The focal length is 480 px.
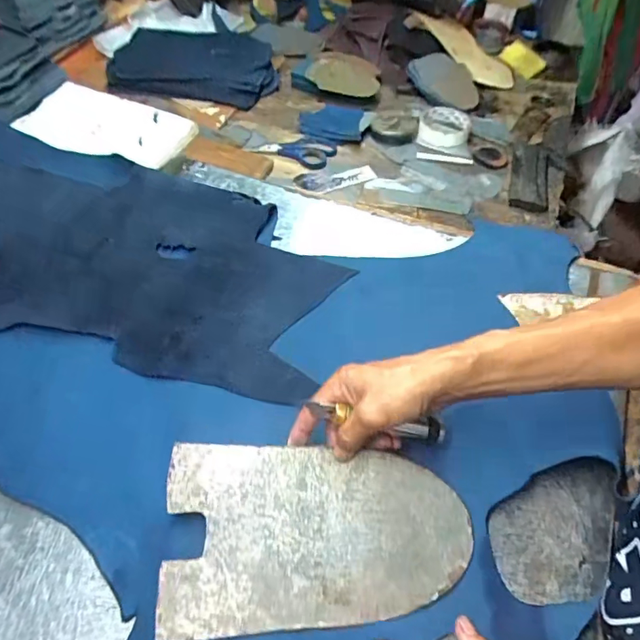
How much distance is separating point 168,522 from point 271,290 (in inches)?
11.13

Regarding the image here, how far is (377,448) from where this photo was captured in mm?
424

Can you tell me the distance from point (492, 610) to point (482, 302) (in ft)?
1.07

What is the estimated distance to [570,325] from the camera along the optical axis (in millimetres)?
372

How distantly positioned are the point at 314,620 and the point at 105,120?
0.75m

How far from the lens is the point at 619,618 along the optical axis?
0.34 m

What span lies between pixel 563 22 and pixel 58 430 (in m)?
1.34

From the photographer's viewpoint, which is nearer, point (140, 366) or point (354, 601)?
point (354, 601)

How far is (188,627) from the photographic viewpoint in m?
0.37

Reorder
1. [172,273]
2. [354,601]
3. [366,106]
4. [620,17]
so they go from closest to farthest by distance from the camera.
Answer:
[354,601]
[172,273]
[366,106]
[620,17]

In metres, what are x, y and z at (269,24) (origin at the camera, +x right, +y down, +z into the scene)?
(-0.109, -0.631, 1.026)

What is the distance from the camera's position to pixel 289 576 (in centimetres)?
39.0

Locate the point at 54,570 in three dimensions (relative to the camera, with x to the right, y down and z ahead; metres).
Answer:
(-0.224, 0.211, 0.405)

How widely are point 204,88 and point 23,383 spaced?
61.6 cm

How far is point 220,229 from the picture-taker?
2.054 ft

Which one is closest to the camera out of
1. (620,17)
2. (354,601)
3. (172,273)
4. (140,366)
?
(354,601)

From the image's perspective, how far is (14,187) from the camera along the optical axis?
66.3 cm

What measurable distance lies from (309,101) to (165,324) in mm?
548

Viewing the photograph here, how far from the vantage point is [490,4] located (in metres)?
1.05

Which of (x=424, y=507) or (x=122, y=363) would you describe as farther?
(x=122, y=363)

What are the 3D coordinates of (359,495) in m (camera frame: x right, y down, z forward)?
(0.034, 0.152, 0.416)

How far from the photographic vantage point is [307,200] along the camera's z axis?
2.234 ft
